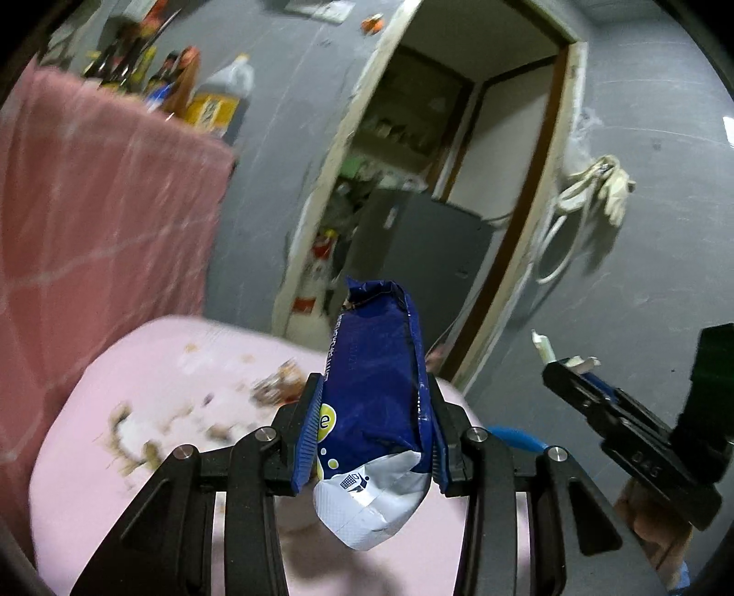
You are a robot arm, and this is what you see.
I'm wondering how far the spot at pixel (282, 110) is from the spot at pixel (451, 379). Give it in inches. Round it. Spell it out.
Forty-three inches
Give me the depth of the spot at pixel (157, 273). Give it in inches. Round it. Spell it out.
Thirteen inches
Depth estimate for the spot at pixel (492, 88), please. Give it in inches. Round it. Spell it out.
Fifty-six inches
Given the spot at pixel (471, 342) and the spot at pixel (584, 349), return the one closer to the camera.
The spot at pixel (584, 349)
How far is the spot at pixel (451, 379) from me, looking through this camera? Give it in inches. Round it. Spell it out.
Forty-two inches
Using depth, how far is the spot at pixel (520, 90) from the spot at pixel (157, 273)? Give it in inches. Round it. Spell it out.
Seventy-eight inches
